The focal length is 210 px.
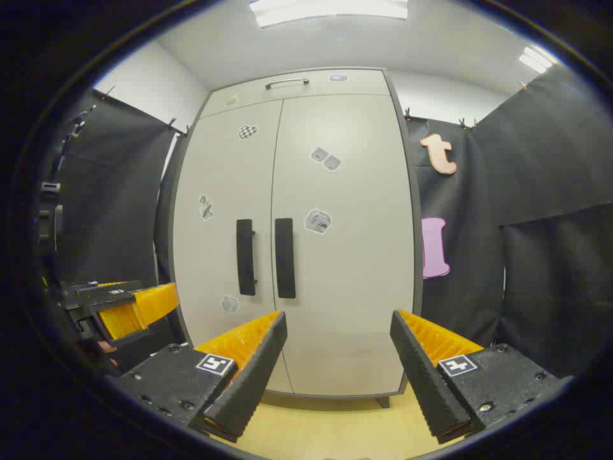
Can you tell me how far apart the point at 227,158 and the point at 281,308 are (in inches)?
13.62

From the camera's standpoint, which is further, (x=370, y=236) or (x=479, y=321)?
(x=479, y=321)

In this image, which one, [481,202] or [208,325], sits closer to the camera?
[208,325]

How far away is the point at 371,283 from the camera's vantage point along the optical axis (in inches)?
11.84

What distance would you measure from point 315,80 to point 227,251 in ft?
1.547

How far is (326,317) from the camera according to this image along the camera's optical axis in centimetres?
31.1

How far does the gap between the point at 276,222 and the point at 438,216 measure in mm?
553

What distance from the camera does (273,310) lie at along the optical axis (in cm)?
33.2

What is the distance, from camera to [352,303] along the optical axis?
304 mm

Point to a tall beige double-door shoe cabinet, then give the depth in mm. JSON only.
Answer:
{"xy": [336, 268], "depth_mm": 315}

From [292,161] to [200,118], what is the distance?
12.47 inches

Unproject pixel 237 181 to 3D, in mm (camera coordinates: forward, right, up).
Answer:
(369, -136, 105)

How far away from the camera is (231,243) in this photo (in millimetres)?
361

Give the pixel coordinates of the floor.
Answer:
[336,428]

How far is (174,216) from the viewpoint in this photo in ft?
1.220

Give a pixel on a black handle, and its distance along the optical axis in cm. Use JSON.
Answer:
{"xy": [287, 82], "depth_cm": 38.1}

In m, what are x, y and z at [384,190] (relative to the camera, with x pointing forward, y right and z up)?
(0.308, 0.125, 0.075)

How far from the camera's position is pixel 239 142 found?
380mm

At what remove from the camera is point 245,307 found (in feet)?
1.140
